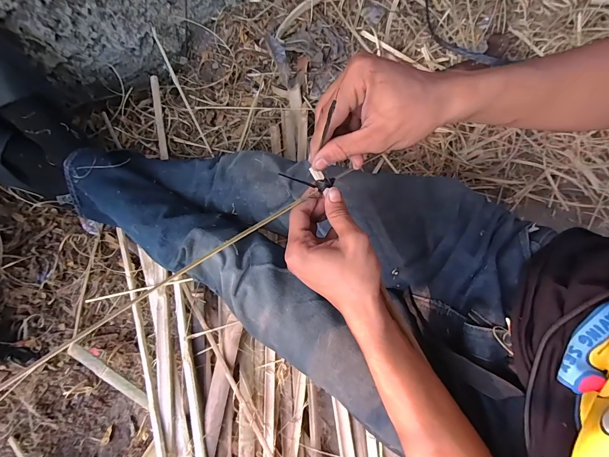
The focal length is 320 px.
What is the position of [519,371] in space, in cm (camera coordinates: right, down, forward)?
(21.8, 14.5, 32.3)

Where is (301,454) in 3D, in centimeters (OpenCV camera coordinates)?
(-0.6, 44.8, 63.5)

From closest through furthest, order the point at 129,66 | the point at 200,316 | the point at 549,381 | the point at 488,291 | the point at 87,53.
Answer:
1. the point at 549,381
2. the point at 488,291
3. the point at 200,316
4. the point at 87,53
5. the point at 129,66

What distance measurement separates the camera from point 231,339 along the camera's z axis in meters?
0.640

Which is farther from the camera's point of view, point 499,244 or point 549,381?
point 499,244

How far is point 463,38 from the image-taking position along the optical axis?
785 mm

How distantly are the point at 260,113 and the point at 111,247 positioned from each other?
0.464 meters

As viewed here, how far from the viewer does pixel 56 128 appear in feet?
2.055

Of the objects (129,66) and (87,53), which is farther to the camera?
(129,66)

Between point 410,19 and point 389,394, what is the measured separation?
85.1cm

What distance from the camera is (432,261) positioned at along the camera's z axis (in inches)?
15.76

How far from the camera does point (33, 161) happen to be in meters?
0.646

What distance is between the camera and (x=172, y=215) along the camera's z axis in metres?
0.541

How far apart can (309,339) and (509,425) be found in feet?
0.772

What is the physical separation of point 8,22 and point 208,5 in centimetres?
40.3

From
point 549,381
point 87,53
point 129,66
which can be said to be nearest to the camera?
point 549,381

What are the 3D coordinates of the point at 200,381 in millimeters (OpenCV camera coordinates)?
(-205, 302, 629)

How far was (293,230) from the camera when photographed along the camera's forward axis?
12.15 inches

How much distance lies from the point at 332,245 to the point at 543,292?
230mm

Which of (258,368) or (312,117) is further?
(312,117)

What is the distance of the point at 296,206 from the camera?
1.053ft

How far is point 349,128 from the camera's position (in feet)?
1.058

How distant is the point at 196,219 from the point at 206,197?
5.2 cm
